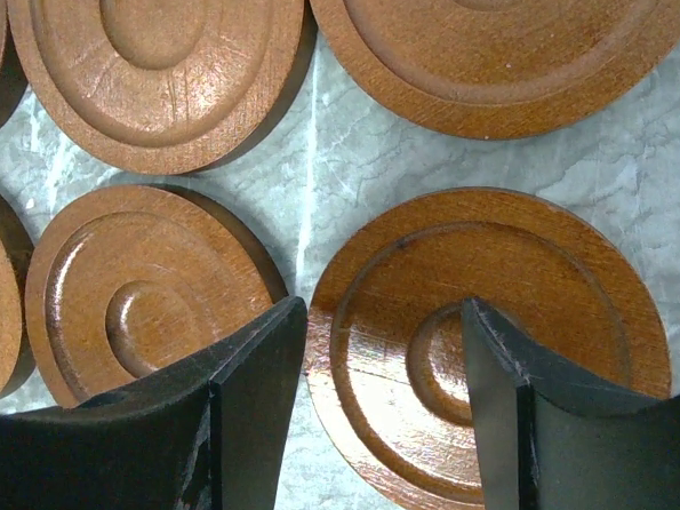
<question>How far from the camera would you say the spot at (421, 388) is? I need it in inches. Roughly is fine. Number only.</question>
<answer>6</answer>
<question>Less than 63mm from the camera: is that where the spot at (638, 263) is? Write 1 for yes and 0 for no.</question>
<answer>0</answer>
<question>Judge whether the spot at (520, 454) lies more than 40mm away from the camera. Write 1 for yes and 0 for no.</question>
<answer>1</answer>
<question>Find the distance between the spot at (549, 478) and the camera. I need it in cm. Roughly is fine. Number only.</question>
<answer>6</answer>
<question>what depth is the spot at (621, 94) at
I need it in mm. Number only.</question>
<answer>116</answer>
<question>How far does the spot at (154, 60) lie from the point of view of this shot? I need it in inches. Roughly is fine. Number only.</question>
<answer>7</answer>
